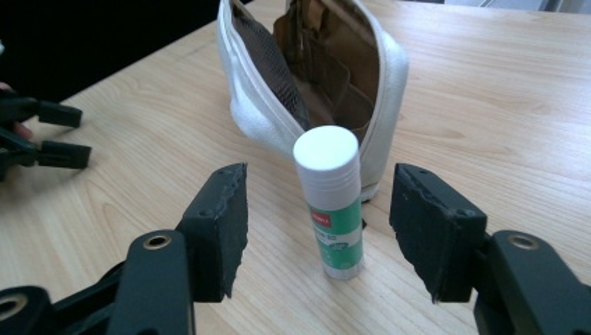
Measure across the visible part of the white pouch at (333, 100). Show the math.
Actual size: about 9.0 cm
Edges: (232, 100), (400, 100)
Apparent size = 400 - 232 = 168 px
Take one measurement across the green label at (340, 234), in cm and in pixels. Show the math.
Actual size: about 2.3 cm
Edges: (317, 239), (362, 231)
Apparent size = sqrt((362 - 317)^2 + (239 - 231)^2) = 46 px
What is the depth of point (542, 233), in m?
0.174
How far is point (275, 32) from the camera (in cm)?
32.0
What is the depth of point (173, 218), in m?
0.236
